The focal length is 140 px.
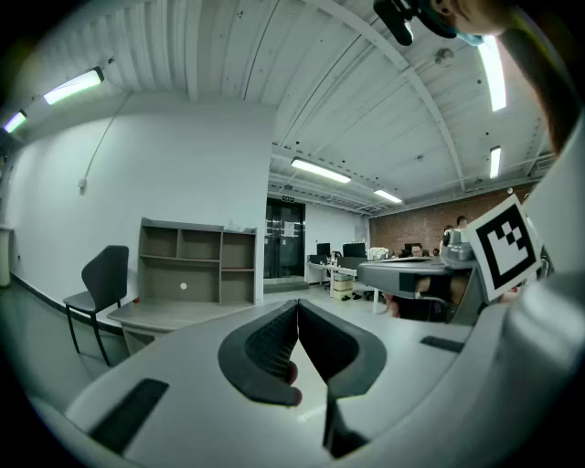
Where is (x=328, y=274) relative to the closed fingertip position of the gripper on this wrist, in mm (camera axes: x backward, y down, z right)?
(-3713, 1177, 1000)

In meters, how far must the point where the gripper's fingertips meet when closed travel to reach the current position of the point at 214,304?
1.095

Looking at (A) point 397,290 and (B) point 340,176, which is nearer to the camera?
(A) point 397,290

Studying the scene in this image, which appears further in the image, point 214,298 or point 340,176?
point 340,176

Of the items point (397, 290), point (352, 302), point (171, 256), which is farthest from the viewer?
point (352, 302)

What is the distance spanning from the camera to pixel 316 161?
8.285 feet

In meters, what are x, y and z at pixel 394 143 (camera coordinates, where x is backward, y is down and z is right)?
(-1.780, -1.489, 1.694)

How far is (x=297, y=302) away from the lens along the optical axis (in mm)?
103

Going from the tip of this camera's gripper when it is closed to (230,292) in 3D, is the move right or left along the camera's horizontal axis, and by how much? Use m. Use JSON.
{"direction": "left", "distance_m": 0.519}

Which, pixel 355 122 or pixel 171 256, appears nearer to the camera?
pixel 171 256

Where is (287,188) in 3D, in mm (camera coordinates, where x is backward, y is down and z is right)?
(-2950, -959, -137)

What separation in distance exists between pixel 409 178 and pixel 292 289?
415.7 cm

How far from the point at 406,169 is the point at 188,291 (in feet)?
13.353

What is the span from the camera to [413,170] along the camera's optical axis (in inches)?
92.51

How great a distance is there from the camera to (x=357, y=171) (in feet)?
9.148

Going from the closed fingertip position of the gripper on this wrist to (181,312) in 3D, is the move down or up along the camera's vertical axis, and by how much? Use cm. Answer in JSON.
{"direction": "down", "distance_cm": 46.1}

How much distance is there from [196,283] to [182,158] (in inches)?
42.29

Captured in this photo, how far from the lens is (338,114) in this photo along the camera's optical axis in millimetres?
1452

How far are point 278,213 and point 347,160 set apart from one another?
7.876 feet

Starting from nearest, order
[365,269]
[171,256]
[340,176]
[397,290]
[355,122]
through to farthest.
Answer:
[397,290]
[365,269]
[171,256]
[355,122]
[340,176]

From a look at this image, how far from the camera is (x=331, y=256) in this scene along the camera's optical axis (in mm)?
3399

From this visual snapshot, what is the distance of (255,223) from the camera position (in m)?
1.163

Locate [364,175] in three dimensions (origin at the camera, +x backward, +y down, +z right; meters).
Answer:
(-2.938, -1.340, 1.675)

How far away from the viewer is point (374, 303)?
202.0 centimetres

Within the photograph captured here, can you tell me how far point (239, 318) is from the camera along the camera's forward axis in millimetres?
73

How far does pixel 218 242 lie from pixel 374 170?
324.6 cm

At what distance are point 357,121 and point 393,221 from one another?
4.190 meters
